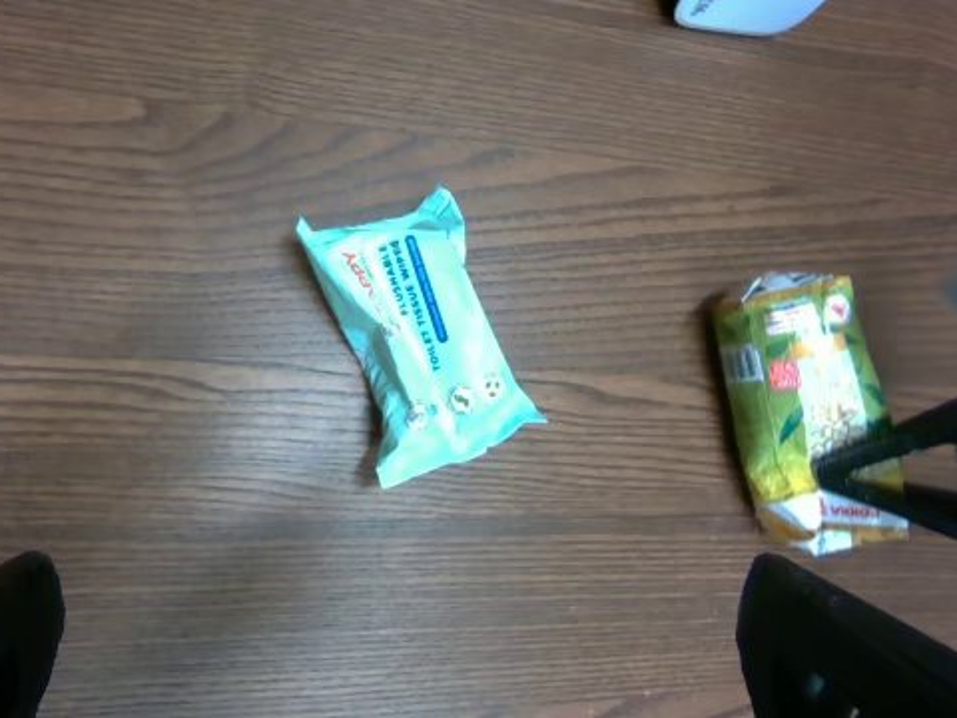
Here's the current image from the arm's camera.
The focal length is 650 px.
If the gripper moves 0.1 m in the direction it points, is it still short of the white barcode near [742, 367], or not? (yes/no)
Answer: yes
How far do I need to slide sideways to line up with the white barcode near [742, 367]?
Answer: 0.181 m to the right, roughly.
